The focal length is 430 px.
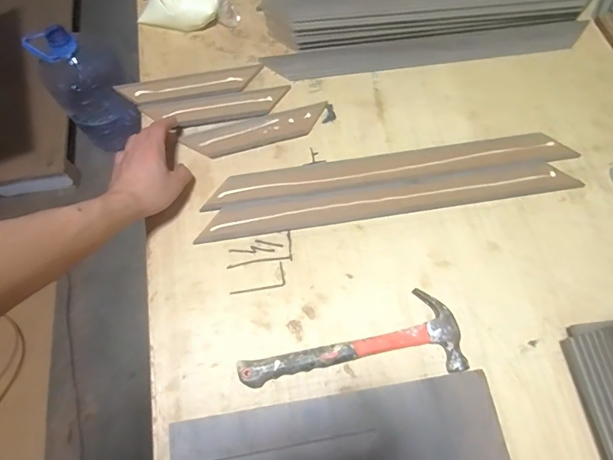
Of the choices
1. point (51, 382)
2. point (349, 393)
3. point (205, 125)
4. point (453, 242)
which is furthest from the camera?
point (51, 382)

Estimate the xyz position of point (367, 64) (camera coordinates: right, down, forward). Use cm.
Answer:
(9.5, -25.8, 66.7)

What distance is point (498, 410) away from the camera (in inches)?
20.06

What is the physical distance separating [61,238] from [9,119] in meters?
1.276

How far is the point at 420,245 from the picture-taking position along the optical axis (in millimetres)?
573

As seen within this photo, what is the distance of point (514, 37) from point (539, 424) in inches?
22.07

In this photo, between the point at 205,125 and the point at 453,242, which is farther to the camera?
the point at 205,125

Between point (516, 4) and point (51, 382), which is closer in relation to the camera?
point (516, 4)

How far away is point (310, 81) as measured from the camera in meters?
0.665

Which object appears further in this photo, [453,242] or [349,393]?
[453,242]

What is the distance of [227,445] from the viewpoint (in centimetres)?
48.9

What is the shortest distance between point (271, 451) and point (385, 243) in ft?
0.938

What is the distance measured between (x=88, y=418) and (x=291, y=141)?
44.30 inches

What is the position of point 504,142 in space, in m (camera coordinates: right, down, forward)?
(0.284, -0.126, 0.621)

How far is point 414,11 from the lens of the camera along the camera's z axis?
665mm

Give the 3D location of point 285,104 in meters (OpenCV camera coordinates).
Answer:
(-0.031, -0.191, 0.647)

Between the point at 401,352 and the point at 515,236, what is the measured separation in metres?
0.223

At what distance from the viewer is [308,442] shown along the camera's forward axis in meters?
0.486

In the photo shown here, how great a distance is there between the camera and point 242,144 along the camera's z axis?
0.625m

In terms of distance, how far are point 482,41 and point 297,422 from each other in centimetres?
62.0

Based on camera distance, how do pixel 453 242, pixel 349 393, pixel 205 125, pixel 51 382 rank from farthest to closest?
pixel 51 382
pixel 205 125
pixel 453 242
pixel 349 393

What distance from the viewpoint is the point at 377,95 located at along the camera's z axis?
0.657 m

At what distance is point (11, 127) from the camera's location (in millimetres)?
1385
